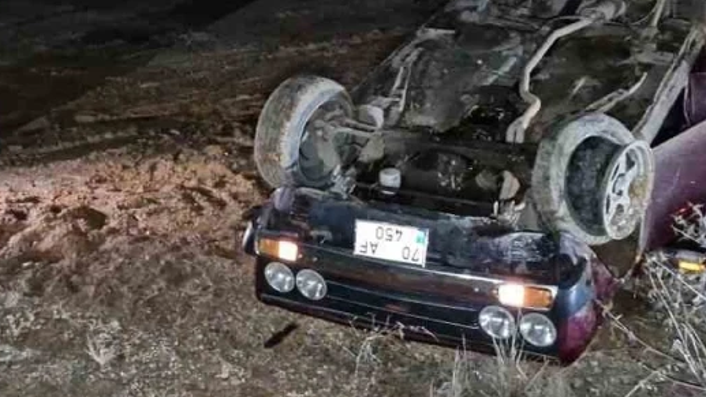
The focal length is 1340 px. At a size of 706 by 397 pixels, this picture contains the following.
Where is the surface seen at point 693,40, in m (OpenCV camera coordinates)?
(1.73, -0.81, 6.91)

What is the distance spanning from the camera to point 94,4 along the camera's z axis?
13534mm

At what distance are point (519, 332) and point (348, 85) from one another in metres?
5.20

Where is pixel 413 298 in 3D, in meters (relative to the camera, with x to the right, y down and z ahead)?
(0.24, 0.40, 5.48)

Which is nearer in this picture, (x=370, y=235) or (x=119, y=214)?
(x=370, y=235)

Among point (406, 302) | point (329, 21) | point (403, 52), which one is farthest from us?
point (329, 21)

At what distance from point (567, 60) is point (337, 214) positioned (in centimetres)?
181

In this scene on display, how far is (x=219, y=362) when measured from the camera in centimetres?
586

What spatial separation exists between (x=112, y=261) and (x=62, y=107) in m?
3.19

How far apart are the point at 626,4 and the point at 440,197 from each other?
2155 millimetres

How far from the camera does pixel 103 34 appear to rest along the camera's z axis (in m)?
12.2

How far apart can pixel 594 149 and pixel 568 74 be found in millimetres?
1025

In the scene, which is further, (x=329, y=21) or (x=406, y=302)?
(x=329, y=21)

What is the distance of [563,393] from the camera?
219 inches

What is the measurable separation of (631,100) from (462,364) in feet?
5.27

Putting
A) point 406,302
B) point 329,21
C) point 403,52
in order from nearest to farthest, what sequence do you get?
point 406,302, point 403,52, point 329,21

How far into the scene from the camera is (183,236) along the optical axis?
7.22m

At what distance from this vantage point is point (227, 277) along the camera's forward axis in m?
6.72

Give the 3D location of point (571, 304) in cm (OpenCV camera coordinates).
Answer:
(84, 41, 529)

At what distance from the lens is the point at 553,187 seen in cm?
549

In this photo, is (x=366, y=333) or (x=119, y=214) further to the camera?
(x=119, y=214)

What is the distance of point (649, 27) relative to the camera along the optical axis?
7.01 meters

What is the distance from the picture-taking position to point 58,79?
1058 cm
